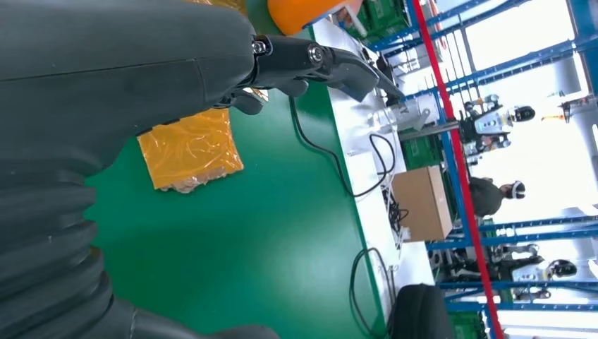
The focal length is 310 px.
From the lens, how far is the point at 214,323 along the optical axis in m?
0.296
